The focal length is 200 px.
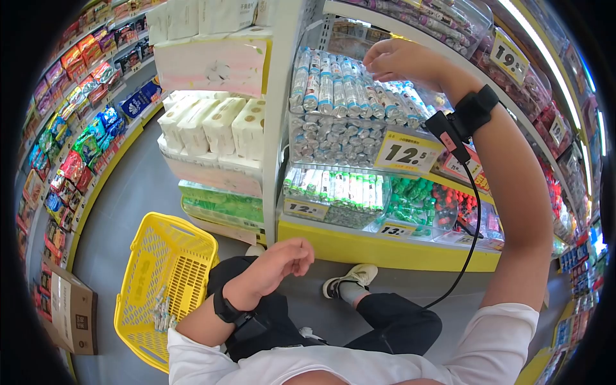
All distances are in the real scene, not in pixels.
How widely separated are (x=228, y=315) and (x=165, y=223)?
459mm

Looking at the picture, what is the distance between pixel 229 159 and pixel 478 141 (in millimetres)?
452

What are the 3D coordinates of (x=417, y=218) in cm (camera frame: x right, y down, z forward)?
(32.4, 6.0, 56.4)

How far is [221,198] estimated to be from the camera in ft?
1.915

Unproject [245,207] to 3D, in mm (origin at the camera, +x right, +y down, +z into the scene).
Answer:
(-230, 24, 617)

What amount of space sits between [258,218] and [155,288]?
1.761 feet

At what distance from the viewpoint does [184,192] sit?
1.873ft

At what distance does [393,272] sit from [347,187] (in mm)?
648

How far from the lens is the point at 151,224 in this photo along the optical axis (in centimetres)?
49.3

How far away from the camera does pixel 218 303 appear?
25.2cm

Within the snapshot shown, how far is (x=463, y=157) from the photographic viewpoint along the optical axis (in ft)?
0.605

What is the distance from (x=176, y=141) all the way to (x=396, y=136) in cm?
46.4

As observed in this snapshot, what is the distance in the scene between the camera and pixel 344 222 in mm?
515

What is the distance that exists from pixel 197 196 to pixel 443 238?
0.871 m

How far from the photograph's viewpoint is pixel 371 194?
0.454 metres

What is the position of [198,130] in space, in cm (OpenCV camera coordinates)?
(-24.4, -14.5, 34.0)

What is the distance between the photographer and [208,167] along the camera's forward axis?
42.7cm

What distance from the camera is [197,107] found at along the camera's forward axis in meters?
0.358
